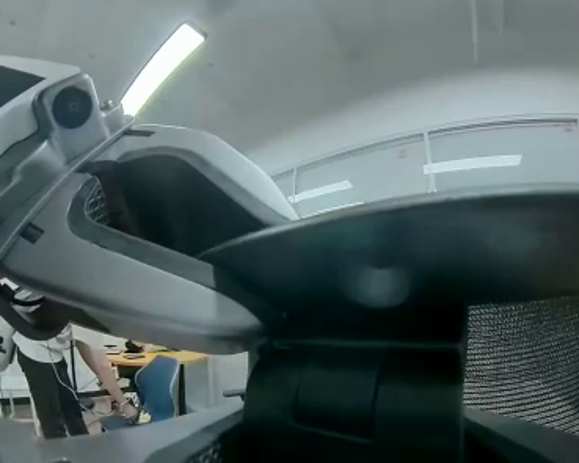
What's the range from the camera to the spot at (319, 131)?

207.7 centimetres from the camera.

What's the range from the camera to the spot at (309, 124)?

217.0 centimetres from the camera.

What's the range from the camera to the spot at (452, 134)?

135.7 centimetres from the camera.

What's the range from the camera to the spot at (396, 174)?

152.2 centimetres from the camera.

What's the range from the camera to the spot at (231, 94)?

283.2 centimetres from the camera.

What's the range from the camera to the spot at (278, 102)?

253.2 centimetres from the camera.

